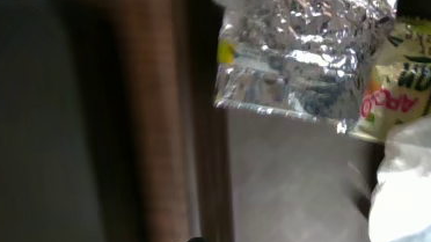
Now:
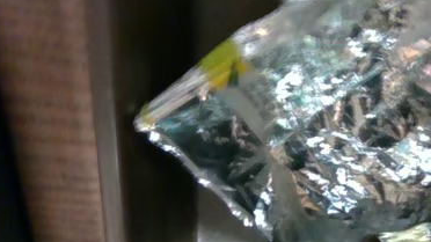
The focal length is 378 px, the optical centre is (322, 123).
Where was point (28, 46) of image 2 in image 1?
[129, 9]
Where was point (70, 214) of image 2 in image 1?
[151, 111]
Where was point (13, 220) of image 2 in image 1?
[119, 115]
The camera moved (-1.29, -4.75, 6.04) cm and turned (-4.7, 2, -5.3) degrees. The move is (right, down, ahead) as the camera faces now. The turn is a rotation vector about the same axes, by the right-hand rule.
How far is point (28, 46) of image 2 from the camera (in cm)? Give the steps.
In image 1: (129, 9)
Lens distortion: too large to triangulate
Estimated depth ≈ 8.0 cm
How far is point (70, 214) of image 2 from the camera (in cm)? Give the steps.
In image 1: (151, 111)
Lens distortion: small
Without the rotation = (151, 111) rotated by (4.7, -2, 5.3) degrees = (137, 63)
Disparity in y = 63 - 214 = -151 px
Pixels from centre = 63 - 123 = -60 px
Depth = (focal length · move down - pixels from centre · move ahead) / disparity = (378 · (-4.75) - (-60) · 6.04) / (-151) = (-1795.5 - (-362.4)) / (-151) = -1433.1 / (-151) = 9.5 cm
